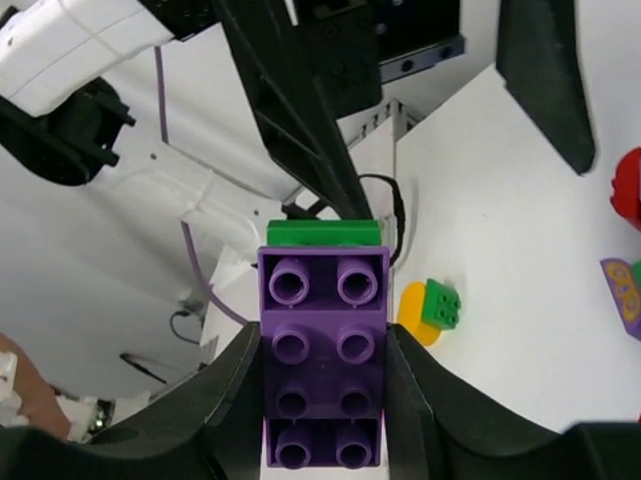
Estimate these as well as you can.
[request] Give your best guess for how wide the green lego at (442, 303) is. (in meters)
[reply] 0.038 m.
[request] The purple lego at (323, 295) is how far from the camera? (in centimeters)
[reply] 13.0 cm.
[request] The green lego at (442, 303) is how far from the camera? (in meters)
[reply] 0.532 m.
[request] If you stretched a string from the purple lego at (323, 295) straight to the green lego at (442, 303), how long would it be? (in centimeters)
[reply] 41.9 cm.
